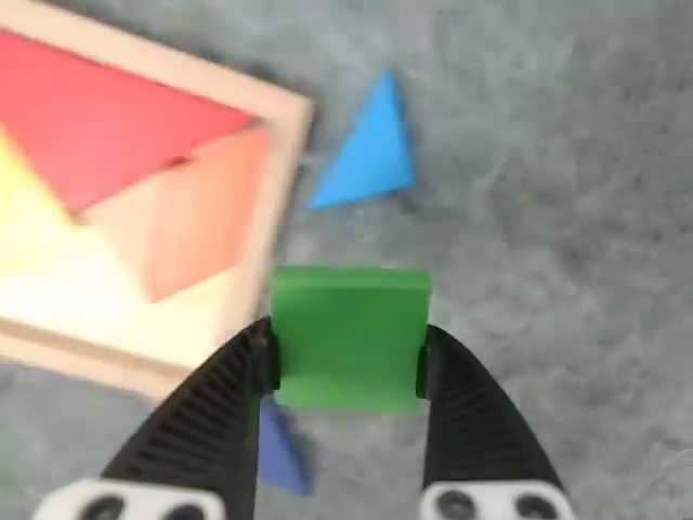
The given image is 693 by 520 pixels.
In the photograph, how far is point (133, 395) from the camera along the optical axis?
7.61 inches

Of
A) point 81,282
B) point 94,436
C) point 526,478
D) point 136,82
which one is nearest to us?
point 526,478

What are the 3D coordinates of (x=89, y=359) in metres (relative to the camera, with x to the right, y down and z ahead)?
(-0.090, 0.038, 0.177)

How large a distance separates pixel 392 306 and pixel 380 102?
0.212 feet

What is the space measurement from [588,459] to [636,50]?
0.511ft

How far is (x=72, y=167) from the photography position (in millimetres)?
155

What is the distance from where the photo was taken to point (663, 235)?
0.17m

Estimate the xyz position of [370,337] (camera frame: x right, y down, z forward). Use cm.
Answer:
(0.7, 2.0, 11.7)

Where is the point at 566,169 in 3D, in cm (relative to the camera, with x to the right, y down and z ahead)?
(7.3, -2.7, 15.9)

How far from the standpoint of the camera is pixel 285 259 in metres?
0.17

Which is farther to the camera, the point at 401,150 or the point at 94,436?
the point at 94,436

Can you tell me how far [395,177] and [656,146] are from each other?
84 millimetres

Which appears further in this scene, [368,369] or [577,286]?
[577,286]

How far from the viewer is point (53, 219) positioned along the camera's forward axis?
0.534 feet

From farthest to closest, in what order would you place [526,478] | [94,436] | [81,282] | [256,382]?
[94,436]
[81,282]
[256,382]
[526,478]

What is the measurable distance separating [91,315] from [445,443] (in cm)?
14.1

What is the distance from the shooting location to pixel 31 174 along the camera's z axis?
15.7cm

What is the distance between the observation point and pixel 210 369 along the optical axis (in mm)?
103

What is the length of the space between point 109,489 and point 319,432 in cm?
13.5

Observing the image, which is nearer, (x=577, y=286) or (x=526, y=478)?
(x=526, y=478)

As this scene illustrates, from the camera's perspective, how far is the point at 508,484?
0.07m

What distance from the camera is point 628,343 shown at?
0.18 m

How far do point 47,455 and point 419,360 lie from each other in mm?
174
